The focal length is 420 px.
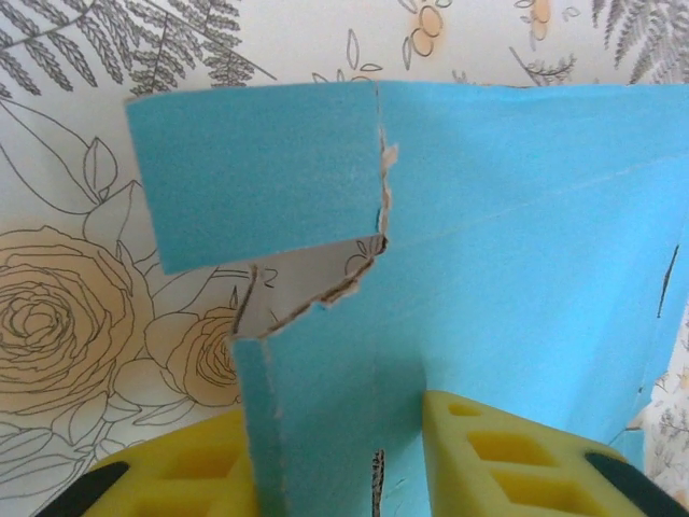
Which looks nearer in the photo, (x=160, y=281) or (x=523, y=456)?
(x=523, y=456)

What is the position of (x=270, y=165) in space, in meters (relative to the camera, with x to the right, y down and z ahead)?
(-0.013, -0.016, 0.071)

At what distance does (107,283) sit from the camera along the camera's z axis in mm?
92

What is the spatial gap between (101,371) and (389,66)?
11.3 centimetres

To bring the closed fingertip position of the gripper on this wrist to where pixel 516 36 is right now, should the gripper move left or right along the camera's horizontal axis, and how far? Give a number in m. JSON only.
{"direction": "right", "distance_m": 0.062}

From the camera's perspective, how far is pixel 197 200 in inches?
2.63

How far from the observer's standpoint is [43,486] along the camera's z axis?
0.09 meters

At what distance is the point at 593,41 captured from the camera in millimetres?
186

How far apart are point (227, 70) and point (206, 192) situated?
5.0 cm

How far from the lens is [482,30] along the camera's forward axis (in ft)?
0.48

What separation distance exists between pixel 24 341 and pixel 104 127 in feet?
0.16

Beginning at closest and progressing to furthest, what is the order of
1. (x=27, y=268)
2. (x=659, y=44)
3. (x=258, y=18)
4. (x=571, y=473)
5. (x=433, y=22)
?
(x=571, y=473) → (x=27, y=268) → (x=258, y=18) → (x=433, y=22) → (x=659, y=44)

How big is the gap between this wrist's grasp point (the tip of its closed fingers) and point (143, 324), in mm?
53

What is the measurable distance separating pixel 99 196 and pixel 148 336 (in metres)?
0.03

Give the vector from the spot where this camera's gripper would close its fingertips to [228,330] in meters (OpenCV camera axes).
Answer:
(-0.033, -0.016, 0.014)

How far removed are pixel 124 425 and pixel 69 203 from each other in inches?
2.04

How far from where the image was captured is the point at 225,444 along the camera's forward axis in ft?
0.23

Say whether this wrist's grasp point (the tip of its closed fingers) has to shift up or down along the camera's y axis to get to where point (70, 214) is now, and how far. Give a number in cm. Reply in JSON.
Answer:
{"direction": "up", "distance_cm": 4.4}

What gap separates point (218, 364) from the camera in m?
0.11

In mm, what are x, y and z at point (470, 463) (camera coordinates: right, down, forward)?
(18, 30, 62)

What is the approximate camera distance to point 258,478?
6.3cm

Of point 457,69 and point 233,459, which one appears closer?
point 233,459

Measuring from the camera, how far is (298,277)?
0.12m

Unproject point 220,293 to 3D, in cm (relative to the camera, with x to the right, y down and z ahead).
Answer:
(-3.2, 0.9, 10.6)

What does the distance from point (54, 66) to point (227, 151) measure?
0.157ft

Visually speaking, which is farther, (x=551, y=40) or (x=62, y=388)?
(x=551, y=40)

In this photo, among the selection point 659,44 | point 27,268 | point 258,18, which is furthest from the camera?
point 659,44
